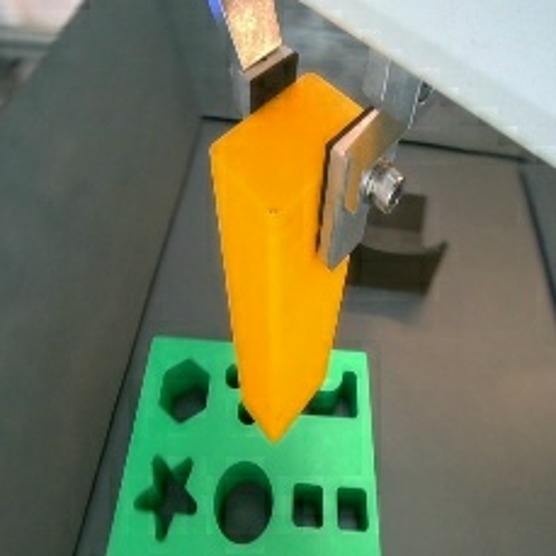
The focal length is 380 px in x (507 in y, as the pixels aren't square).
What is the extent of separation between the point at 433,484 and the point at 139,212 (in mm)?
422

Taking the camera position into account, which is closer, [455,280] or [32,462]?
[32,462]

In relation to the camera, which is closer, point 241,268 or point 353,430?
point 241,268

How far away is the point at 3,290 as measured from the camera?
0.347m

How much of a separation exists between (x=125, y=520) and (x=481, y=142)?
0.645 meters

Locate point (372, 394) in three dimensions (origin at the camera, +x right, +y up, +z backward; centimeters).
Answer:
(10.8, -10.0, -43.2)

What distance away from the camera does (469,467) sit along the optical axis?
1.298 feet

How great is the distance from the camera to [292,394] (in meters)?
0.197

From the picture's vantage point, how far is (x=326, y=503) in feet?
1.088

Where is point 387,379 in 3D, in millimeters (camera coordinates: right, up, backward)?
(127, -89, -441)

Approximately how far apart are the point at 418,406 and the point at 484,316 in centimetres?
13.8

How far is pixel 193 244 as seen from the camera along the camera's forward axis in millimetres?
533

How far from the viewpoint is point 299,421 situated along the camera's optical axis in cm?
36.5

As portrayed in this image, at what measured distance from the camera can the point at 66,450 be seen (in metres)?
0.363

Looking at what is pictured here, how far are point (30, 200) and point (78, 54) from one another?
0.528ft

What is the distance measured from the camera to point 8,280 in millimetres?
352

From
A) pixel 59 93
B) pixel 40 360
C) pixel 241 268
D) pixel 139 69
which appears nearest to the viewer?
pixel 241 268

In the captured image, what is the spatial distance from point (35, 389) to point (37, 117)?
0.704 feet

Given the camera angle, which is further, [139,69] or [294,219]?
[139,69]

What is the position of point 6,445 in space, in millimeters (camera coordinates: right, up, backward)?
(-235, -109, -324)

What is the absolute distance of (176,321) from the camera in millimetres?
474

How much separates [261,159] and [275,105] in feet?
0.070

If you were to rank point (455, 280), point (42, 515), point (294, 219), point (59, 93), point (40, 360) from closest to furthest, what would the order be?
1. point (294, 219)
2. point (42, 515)
3. point (40, 360)
4. point (59, 93)
5. point (455, 280)
